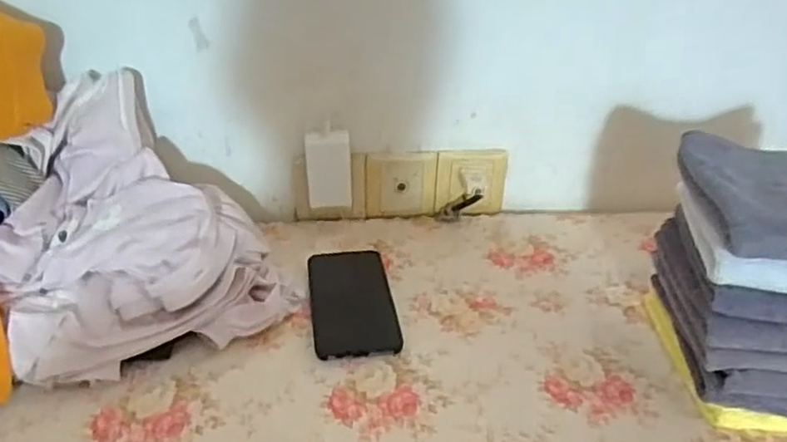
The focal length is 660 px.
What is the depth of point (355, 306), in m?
0.649
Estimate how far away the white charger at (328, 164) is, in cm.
74.5
